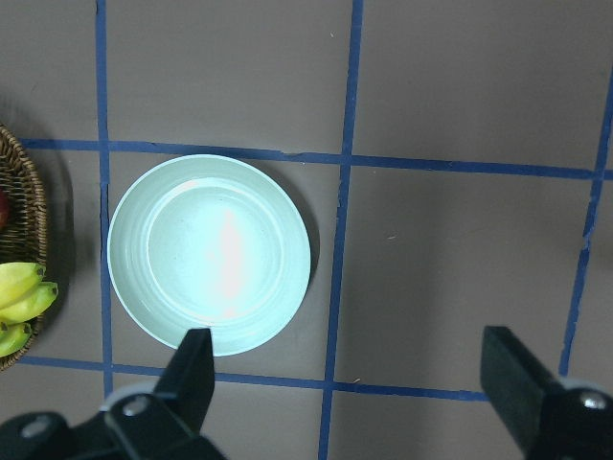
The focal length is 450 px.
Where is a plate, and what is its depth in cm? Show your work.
Pixel: (209, 251)
Edge pixels: (108, 235), (310, 272)
Size in the image = √((310 − 108)² + (272 − 235)²) = 205 px
Physical size ≈ 19.6 cm
Distance from the camera = focal length × physical size ÷ size in the image = 450 × 19.6 ÷ 205 = 43.0 cm
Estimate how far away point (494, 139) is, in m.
0.419
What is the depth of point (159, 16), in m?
0.413
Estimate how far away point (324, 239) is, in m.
0.444
